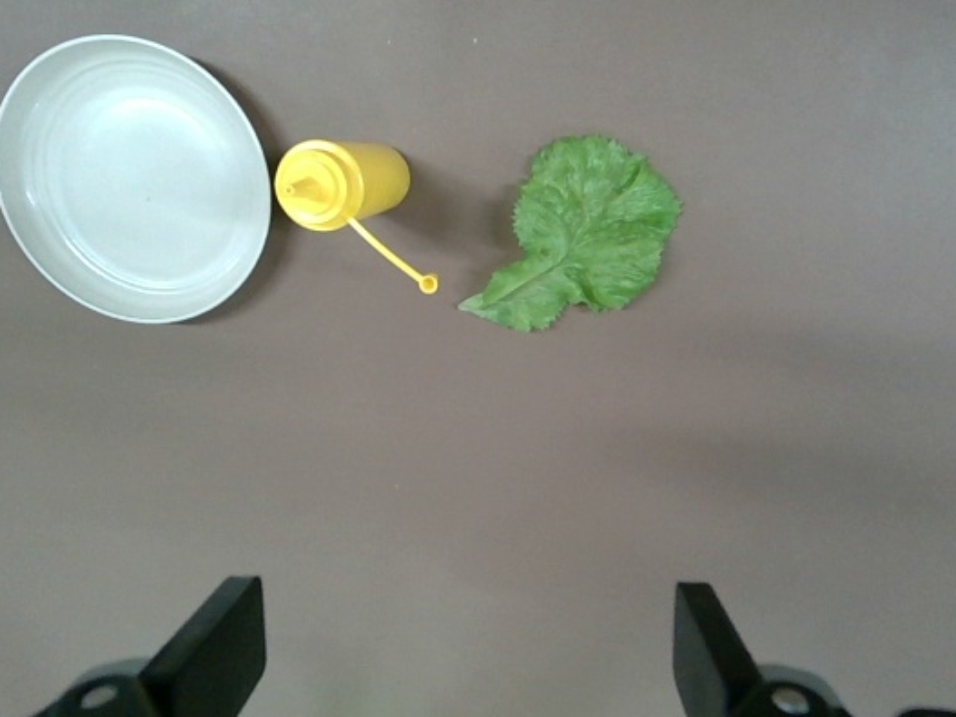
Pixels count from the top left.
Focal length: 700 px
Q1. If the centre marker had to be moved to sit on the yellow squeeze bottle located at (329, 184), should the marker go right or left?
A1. left

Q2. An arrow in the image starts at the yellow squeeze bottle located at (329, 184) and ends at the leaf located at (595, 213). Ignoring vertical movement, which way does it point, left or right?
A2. right

